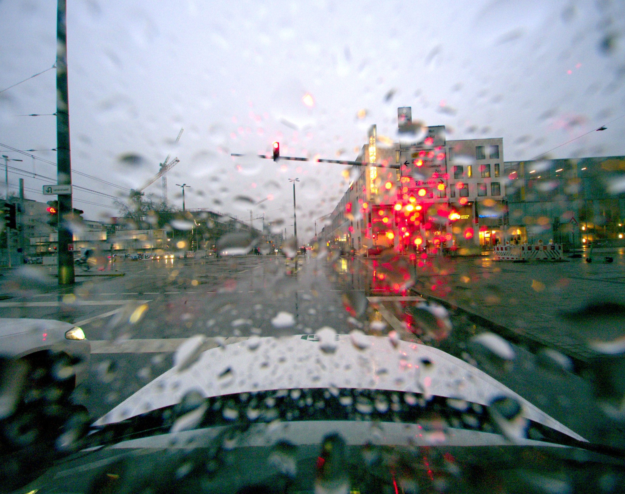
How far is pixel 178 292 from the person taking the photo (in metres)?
8.05

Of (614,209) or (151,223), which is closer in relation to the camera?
(614,209)

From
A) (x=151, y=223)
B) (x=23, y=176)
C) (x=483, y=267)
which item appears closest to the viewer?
(x=23, y=176)

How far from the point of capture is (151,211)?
245 feet

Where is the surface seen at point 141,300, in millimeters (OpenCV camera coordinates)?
(-5095, 1580, 6809)

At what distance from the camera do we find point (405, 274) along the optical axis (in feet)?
37.2

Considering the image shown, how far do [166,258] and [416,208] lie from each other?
56.7 meters

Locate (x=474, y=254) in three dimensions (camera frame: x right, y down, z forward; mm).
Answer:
(15902, 867, 23553)

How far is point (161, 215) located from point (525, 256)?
3559 inches

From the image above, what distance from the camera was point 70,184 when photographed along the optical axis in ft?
32.9

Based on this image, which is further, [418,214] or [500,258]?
[418,214]

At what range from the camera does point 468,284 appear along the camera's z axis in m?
8.09

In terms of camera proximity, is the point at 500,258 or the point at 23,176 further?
the point at 500,258

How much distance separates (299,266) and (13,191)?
1485cm

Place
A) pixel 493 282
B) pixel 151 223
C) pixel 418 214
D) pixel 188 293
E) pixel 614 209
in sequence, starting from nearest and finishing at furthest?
pixel 188 293, pixel 493 282, pixel 418 214, pixel 614 209, pixel 151 223

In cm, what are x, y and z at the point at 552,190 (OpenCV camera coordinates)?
(4750, -1095, 4708)

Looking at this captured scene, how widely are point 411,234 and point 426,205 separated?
11030 mm

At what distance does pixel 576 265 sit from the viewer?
1393 cm

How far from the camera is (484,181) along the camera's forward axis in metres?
9.74

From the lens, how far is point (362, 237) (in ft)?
167

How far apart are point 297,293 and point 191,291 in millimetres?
3649

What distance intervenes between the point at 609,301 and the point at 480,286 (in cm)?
268

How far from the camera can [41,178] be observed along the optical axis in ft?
32.0
